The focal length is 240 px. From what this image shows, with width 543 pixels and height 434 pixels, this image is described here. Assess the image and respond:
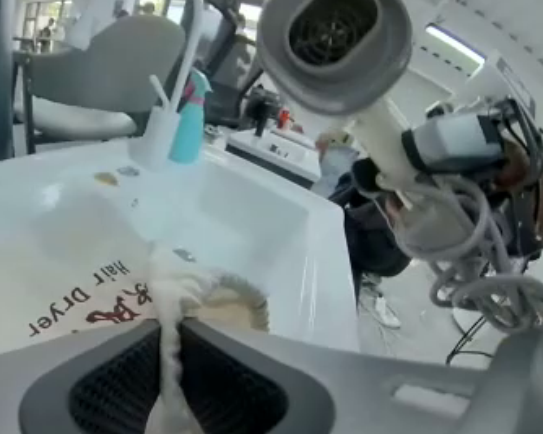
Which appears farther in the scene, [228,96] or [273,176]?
[228,96]

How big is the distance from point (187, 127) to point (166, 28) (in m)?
0.293

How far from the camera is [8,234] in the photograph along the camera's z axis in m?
0.138

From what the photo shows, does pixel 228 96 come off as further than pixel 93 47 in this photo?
Yes

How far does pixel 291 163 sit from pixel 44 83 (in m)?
0.906

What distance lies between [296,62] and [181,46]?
671 millimetres

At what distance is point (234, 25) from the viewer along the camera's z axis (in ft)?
3.557

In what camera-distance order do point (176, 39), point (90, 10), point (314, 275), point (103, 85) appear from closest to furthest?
1. point (90, 10)
2. point (314, 275)
3. point (103, 85)
4. point (176, 39)

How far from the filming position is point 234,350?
81 millimetres

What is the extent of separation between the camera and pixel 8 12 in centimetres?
15.2

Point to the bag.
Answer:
[8, 290]

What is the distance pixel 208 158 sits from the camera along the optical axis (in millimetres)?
600

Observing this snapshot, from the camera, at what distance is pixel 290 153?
1339 mm

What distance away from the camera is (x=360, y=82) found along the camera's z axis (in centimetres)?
9.7

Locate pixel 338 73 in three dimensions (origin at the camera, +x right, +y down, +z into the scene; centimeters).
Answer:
(3.1, -5.7, 9.7)

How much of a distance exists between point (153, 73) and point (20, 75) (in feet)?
1.318

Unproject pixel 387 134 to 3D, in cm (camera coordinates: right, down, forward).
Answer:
(7.0, -4.6, 14.6)

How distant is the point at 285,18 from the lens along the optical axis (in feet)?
0.291
